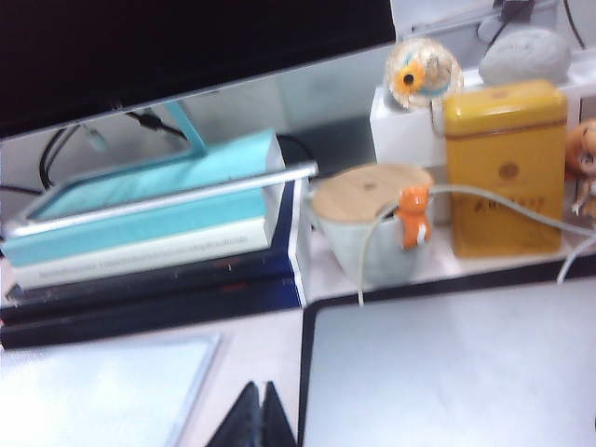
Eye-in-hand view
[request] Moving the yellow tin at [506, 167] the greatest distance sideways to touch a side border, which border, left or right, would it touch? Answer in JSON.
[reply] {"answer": "left"}
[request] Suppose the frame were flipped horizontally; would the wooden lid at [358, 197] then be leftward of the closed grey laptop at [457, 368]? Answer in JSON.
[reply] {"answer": "no"}
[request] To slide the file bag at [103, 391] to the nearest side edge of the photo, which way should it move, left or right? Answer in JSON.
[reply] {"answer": "left"}
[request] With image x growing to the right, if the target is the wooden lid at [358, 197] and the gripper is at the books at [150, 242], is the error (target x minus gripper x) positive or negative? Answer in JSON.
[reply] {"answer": "positive"}
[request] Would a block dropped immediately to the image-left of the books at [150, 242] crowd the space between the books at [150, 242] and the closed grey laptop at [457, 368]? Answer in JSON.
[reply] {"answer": "no"}
